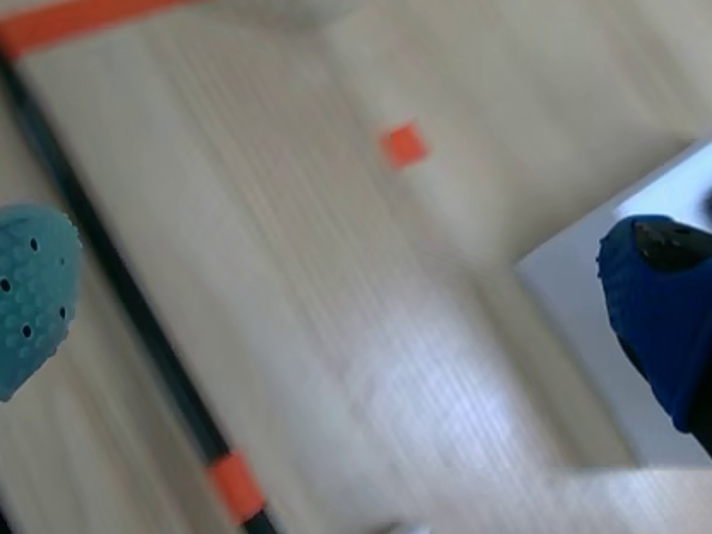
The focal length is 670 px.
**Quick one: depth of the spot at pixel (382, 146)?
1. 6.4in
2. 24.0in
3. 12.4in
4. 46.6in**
3.

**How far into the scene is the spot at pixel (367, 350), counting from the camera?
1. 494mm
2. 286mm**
2.

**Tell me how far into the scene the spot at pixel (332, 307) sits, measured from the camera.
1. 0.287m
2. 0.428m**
1.

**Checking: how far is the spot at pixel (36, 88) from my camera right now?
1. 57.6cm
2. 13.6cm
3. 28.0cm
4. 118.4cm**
3.

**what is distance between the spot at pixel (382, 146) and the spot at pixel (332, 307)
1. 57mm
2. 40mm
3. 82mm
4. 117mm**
3.

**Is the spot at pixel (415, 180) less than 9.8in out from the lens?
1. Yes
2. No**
2.

